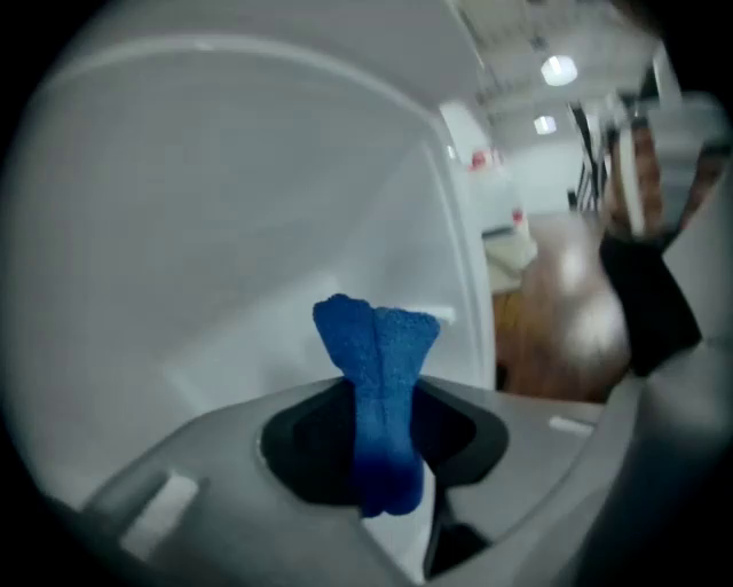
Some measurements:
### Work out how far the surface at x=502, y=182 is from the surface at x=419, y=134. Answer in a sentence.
In the real scene, the surface at x=502, y=182 and the surface at x=419, y=134 are separated by 79.5 cm, point to point.

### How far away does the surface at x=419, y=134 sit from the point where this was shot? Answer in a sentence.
From the viewpoint of this photo, the surface at x=419, y=134 is 9.4 cm away.

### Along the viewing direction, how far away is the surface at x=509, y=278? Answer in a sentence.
Looking through the camera, the surface at x=509, y=278 is about 55.5 cm away.

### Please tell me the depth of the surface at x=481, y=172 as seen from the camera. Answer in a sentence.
Seen from the camera, the surface at x=481, y=172 lies at a depth of 55.6 cm.

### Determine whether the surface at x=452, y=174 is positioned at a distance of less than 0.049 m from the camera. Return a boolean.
false

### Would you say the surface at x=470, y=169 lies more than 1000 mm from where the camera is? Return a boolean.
false

